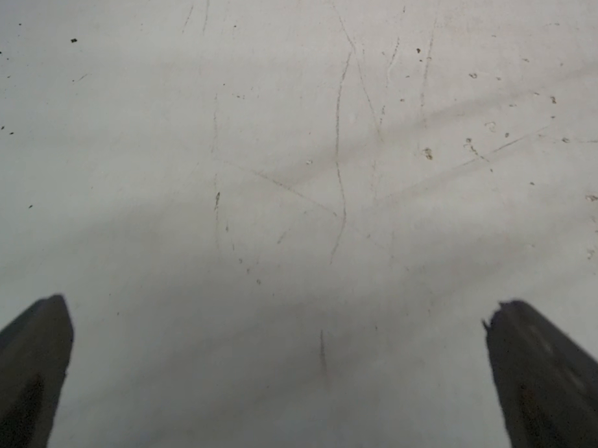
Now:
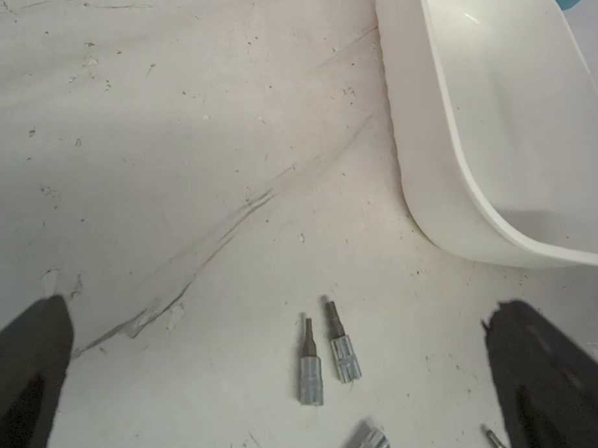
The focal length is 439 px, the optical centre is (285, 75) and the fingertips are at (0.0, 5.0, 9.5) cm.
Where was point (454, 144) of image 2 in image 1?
out of view
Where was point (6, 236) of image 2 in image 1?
out of view
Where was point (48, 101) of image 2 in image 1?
[571, 288]
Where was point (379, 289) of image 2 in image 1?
out of view
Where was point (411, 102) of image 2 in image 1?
out of view
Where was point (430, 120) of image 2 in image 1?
out of view
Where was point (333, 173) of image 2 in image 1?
out of view
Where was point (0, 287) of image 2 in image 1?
out of view
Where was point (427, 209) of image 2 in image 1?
out of view
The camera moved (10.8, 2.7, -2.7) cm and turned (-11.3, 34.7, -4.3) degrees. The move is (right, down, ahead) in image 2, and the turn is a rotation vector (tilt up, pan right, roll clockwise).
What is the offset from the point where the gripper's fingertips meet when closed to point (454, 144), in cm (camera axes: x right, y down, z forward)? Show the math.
In image 1: out of view, so can't triangulate
Depth ≈ 23.7 cm
Right of the camera ≈ 9.1 cm
Down from the camera ≈ 3.5 cm
From the fingertips = (right, down, depth) - fingertips = (9.1, 3.5, 23.7) - (0.0, 5.0, 9.5) = (9.1, -1.5, 14.2) cm
Would closing now pinch that exact spot? no
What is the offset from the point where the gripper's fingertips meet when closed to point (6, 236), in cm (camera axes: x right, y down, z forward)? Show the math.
In image 1: out of view, so can't triangulate
Depth ≈ 18.9 cm
Right of the camera ≈ -12.1 cm
Down from the camera ≈ 6.5 cm
From the fingertips = (right, down, depth) - fingertips = (-12.1, 6.5, 18.9) - (0.0, 5.0, 9.5) = (-12.1, 1.5, 9.4) cm
Would closing now pinch that exact spot? no
